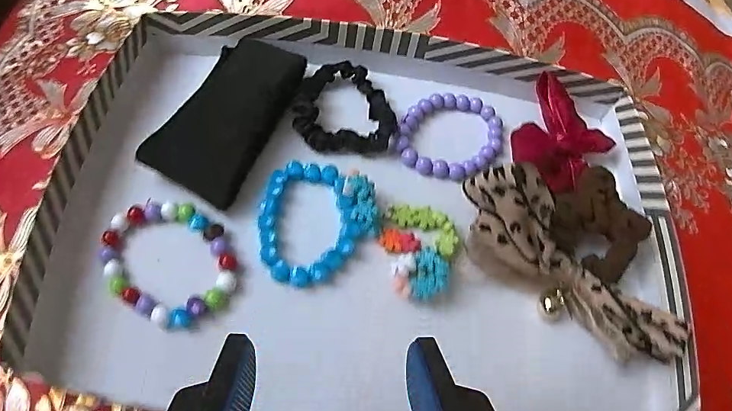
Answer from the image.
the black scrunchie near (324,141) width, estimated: 5.7 cm
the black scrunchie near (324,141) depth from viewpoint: 25.2 cm
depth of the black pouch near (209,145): 22.4 cm
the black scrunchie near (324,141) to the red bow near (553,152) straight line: 12.8 cm
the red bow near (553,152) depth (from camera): 23.9 cm
